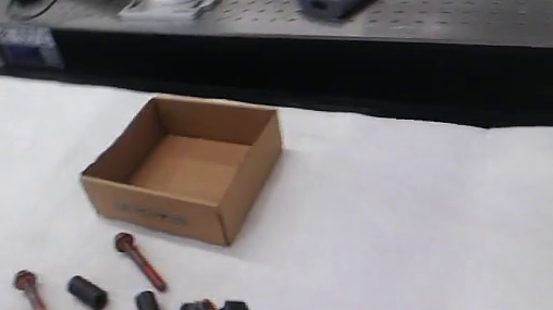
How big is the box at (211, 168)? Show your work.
True size ≈ 16.1 cm
Edge pixels: (112, 144), (265, 181)
Size in the image = sqrt((265 - 112)^2 + (181 - 144)^2) = 157 px
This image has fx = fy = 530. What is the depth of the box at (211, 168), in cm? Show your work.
Depth = focal length * true size / size in the image = 530 * 16.1 / 157 = 54.4 cm
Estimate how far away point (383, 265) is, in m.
0.403
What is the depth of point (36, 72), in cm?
82.8
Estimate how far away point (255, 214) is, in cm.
47.1
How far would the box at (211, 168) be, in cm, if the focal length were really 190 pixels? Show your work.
Depth = focal length * true size / size in the image = 190 * 16.1 / 157 = 19.5 cm
